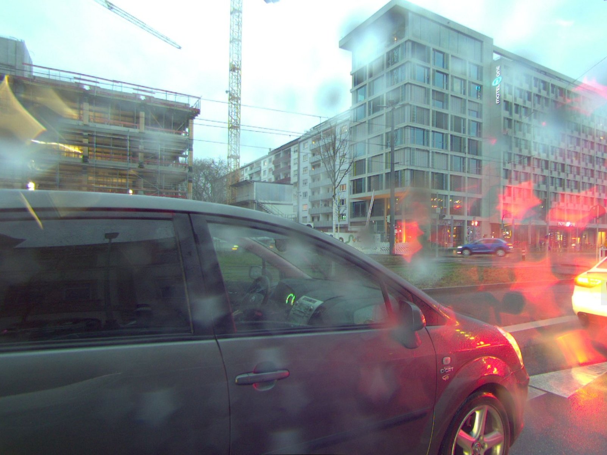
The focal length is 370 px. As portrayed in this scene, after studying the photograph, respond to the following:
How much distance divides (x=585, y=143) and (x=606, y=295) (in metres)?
92.5

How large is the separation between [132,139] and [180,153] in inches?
198

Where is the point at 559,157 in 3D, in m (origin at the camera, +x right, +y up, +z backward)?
(49.78, 13.07, -72.39)

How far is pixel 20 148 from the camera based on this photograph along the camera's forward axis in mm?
36580

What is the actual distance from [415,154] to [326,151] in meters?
48.3

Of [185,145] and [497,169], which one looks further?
[497,169]

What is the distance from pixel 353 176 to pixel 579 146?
49571 millimetres

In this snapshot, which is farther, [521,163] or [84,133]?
[521,163]

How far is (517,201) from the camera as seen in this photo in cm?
6597

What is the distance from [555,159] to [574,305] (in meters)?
81.1

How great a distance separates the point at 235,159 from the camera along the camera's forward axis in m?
66.2

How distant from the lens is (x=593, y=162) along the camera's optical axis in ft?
260

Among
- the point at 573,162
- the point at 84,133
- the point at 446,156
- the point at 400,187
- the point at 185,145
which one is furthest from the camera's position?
the point at 573,162

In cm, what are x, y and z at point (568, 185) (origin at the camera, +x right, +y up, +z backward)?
(5293, 803, -7433)

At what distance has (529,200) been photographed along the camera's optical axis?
6720cm

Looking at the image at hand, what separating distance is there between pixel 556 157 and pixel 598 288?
8155 centimetres

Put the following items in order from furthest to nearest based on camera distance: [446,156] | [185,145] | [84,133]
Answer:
[446,156], [185,145], [84,133]

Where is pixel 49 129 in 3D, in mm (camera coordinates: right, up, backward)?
(-25012, 9266, -36956)

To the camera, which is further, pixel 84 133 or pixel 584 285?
pixel 84 133

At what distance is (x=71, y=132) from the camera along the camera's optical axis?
41.7 meters

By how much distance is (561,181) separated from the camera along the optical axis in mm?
72896

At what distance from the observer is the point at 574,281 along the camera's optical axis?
5.67 meters

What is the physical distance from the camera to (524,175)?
67.0m
